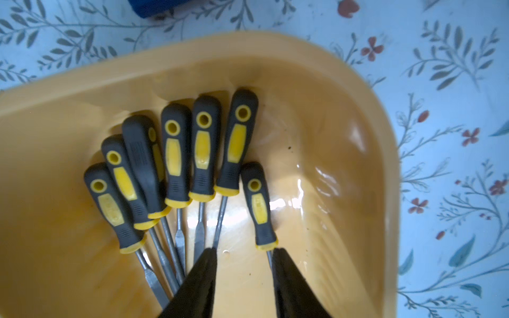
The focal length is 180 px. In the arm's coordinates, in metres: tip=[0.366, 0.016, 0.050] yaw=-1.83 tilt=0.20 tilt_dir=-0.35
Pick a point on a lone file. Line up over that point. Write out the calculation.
Lone file: at (259, 203)
Going straight down, the gripper lands at: (246, 211)
Offset right in the picture ≈ 0.007 m
Offset up in the picture ≈ 0.016 m
Picture right, in the arm's axes = (cos(yaw), sin(yaw)) = (cos(-1.83), sin(-1.83)) = (-0.256, -0.967)
Picture up, in the arm's axes = (-sin(yaw), cos(yaw)) = (0.967, -0.256)
Move = offset right × picture right + offset up × picture up = 0.007 × (-0.256, -0.967) + 0.016 × (0.967, -0.256) = (0.014, -0.011) m
New position = tip + move = (0.366, 0.016) + (0.014, -0.011) = (0.380, 0.005) m
Distance to move = √(0.014² + (-0.011)²) = 0.018 m
Lined up to begin with (within 0.02 m)? 0.018 < 0.02, so yes
